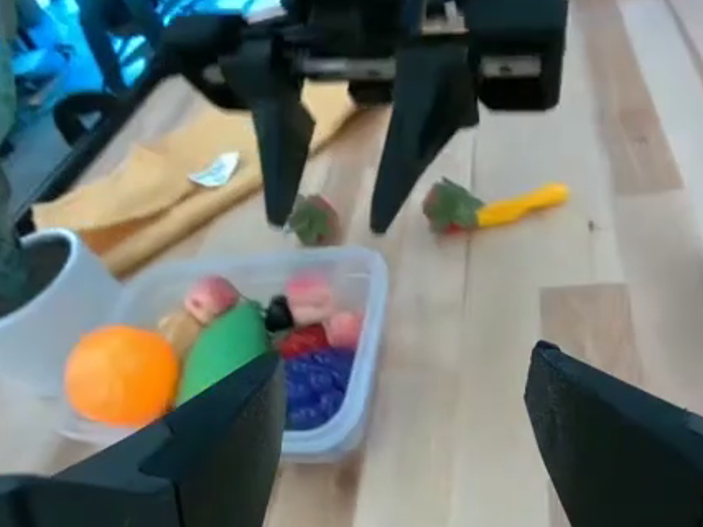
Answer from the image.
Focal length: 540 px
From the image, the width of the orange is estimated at 5.5 centimetres.
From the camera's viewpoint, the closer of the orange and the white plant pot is the orange.
